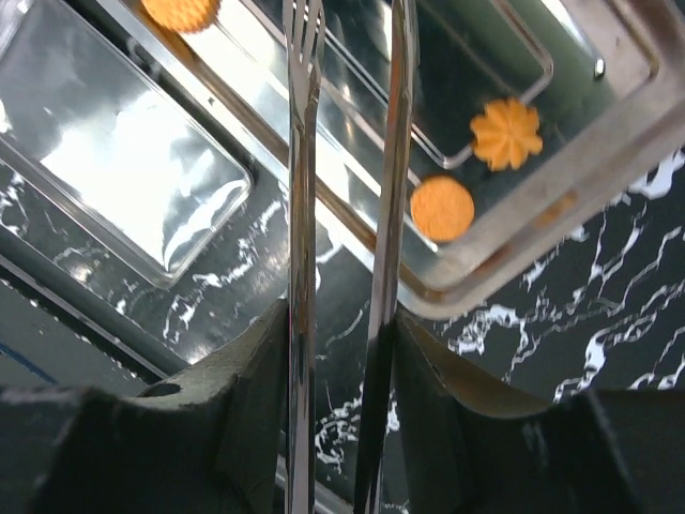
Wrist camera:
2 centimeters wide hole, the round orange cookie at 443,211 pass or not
No
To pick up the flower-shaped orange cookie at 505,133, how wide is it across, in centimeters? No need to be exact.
~4 centimeters
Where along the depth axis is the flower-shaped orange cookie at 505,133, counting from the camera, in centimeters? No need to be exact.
~26 centimeters
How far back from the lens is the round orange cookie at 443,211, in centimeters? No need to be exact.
~28 centimeters
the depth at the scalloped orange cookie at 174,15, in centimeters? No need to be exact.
~25 centimeters
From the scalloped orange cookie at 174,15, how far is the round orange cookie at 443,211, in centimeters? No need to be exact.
~21 centimeters
